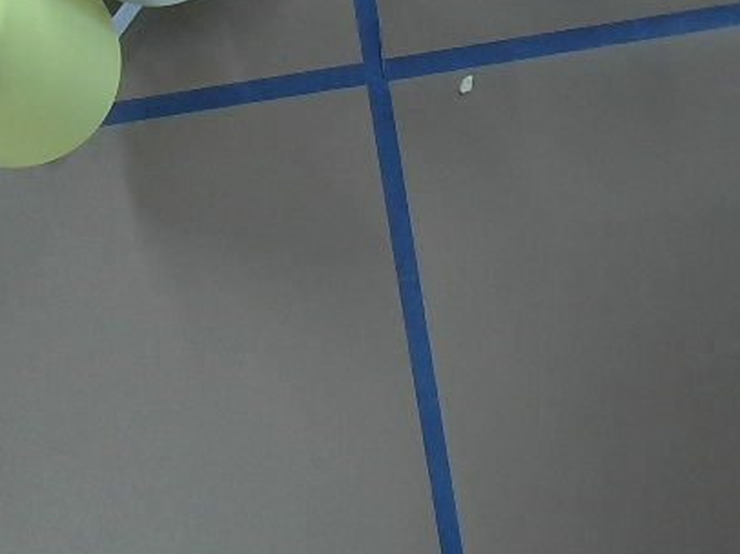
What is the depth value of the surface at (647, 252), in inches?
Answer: 15.0 inches
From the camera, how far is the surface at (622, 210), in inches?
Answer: 15.0 inches
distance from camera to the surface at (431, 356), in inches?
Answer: 15.2 inches
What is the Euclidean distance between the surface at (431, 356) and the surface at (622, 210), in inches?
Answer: 4.3 inches
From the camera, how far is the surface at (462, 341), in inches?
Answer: 15.2 inches
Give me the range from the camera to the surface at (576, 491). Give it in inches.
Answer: 15.2 inches
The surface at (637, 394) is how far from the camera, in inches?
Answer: 15.1 inches
